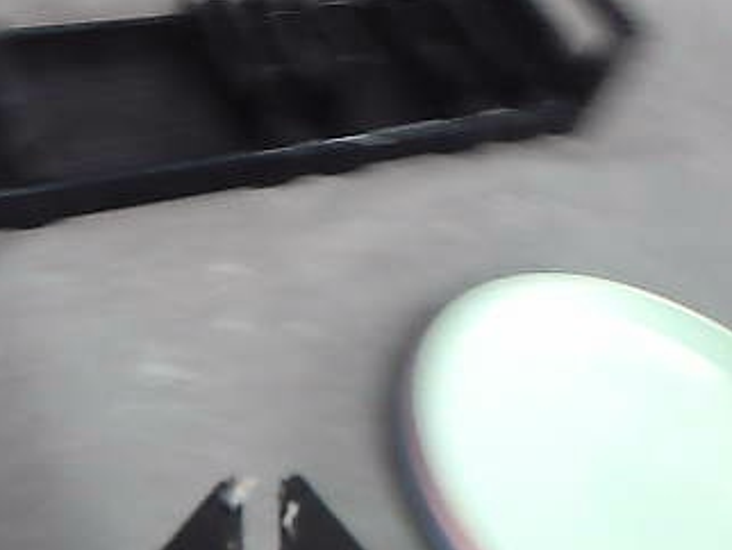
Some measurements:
Please report the distance between the lens and point (x=710, y=526). Give it in mm. Tell me briefly. Point (x=710, y=526) is at a depth of 469 mm.
In this picture, how far from the camera is point (x=5, y=421), in mm? Tell me briefly. Point (x=5, y=421) has a depth from the camera of 401 mm.
What's the distance to point (x=255, y=35) from the camera position, in mm? Tell me briefly. Point (x=255, y=35) sits 494 mm from the camera.
What's the distance to point (x=437, y=367) from the camera position, in mm? Tell me briefly. By my estimate, point (x=437, y=367) is 474 mm from the camera.
Figure out whether point (x=564, y=176) or point (x=235, y=414) is nearer the camera. Use a full sentence. Of point (x=235, y=414) and point (x=564, y=176), the camera is closer to point (x=235, y=414).
How far off is point (x=96, y=492) from whoever took this picture, in mm? Tell me briefly. In camera coordinates, point (x=96, y=492) has a depth of 395 mm.
